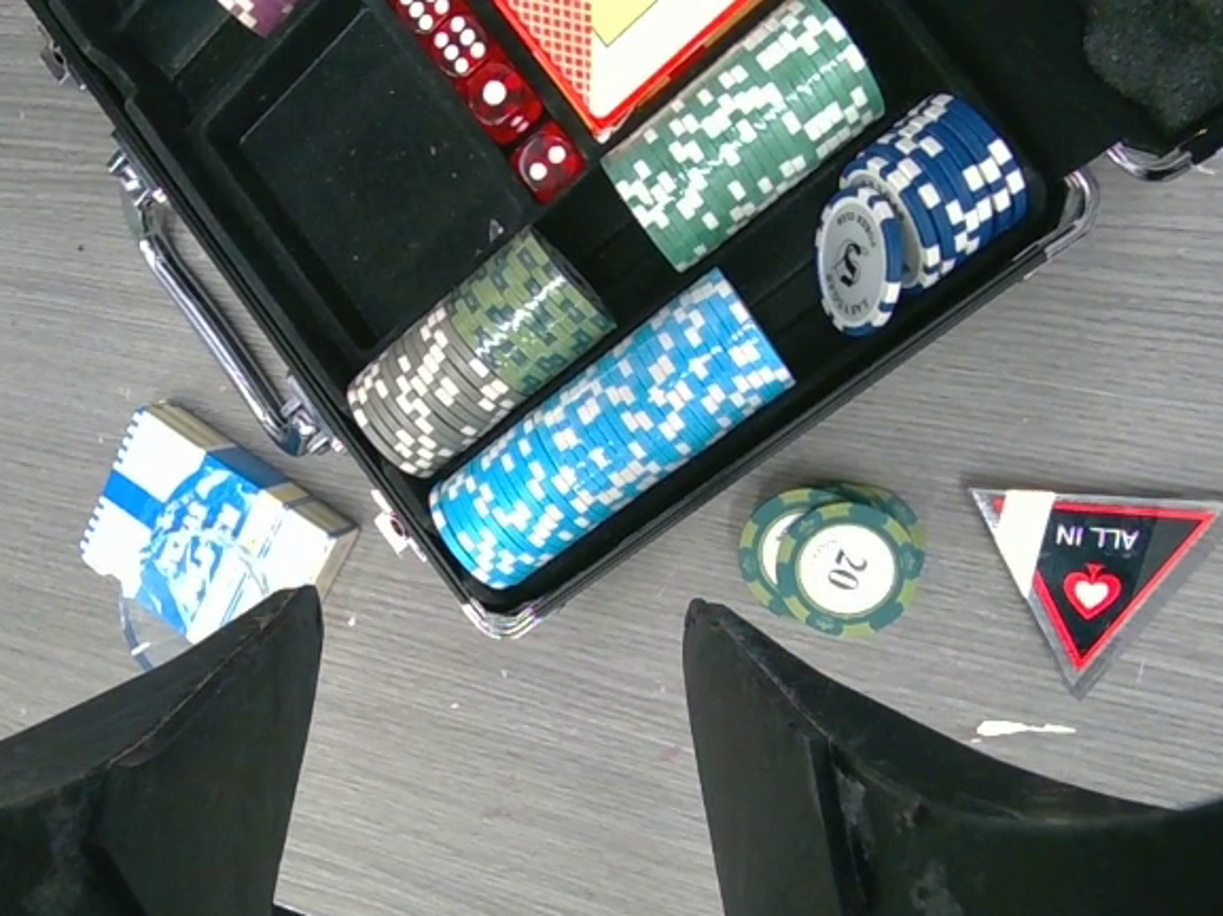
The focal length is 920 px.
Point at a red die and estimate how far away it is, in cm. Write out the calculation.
Pixel: (499, 96)
Edges: (479, 70), (526, 132)
Apparent size = √((526 − 479)² + (132 − 70)²) = 78 px
Physical size ≈ 2.3 cm
Distance = focal length × physical size ÷ apparent size = 920 × 2.3 ÷ 78 = 27.1 cm
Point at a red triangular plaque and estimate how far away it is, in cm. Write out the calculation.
Pixel: (1099, 550)
Edges: (1094, 684), (1103, 498)
Apparent size = √((1103 − 1094)² + (684 − 498)²) = 186 px
Physical size ≈ 5.7 cm
Distance = focal length × physical size ÷ apparent size = 920 × 5.7 ÷ 186 = 28.2 cm
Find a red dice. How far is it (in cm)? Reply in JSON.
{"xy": [461, 47], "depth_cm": 27.3}
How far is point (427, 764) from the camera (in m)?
0.34
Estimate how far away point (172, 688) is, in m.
0.10
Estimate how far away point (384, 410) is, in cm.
27.6
